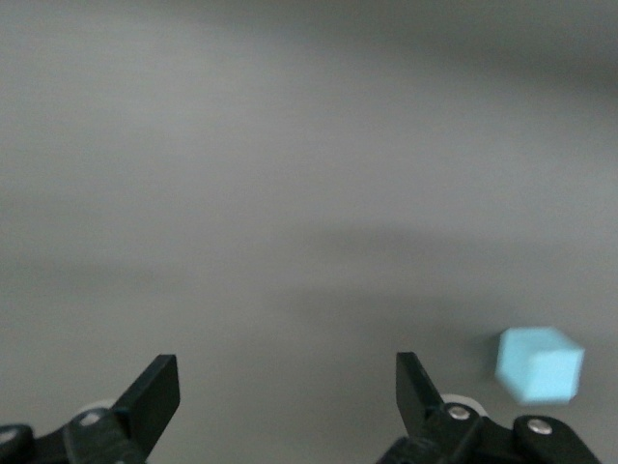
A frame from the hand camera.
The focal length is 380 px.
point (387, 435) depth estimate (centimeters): 50.0
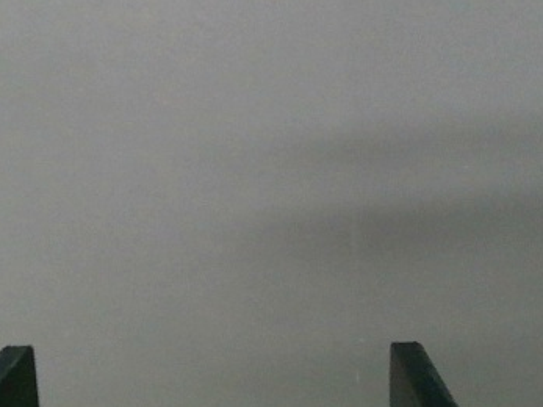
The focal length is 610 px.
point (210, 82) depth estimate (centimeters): 55.2
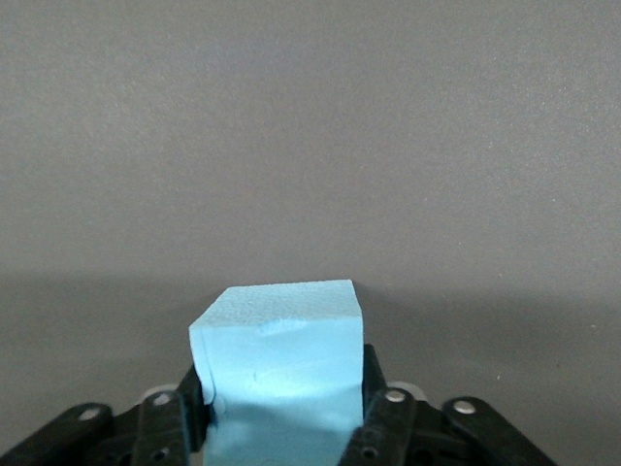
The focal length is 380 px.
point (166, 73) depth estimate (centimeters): 17.4
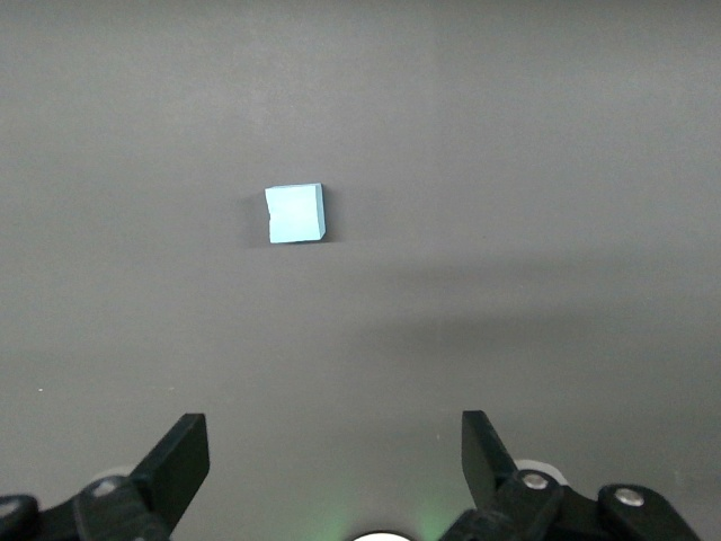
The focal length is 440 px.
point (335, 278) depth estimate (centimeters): 57.8
